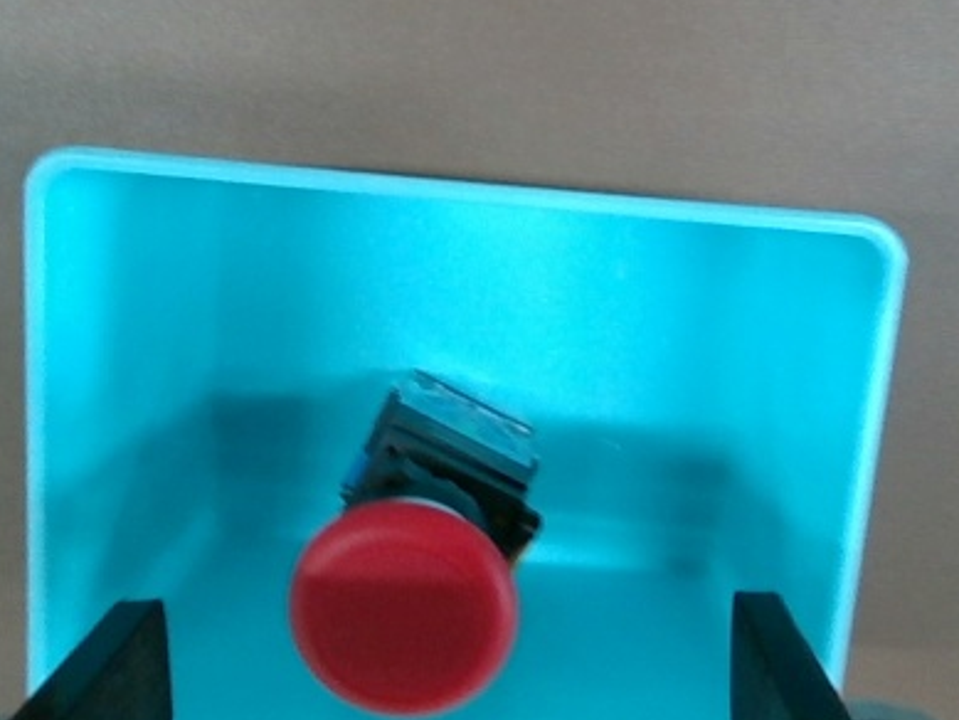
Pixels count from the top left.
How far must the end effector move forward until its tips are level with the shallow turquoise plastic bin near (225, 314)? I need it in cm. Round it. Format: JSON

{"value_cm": 7}

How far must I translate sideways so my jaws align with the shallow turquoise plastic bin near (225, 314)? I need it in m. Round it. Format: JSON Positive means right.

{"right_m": -0.06}

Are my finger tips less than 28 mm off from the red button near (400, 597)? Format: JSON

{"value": true}

